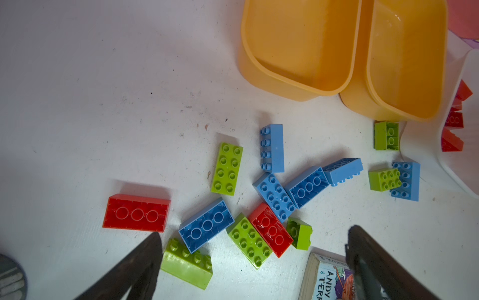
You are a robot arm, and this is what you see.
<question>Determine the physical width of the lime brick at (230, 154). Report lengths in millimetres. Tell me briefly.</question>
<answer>Measured across, the lime brick at (230, 154) comes to 31 millimetres.</answer>
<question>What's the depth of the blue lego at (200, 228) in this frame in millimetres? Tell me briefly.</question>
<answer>The distance between the lens and the blue lego at (200, 228) is 218 millimetres.</answer>
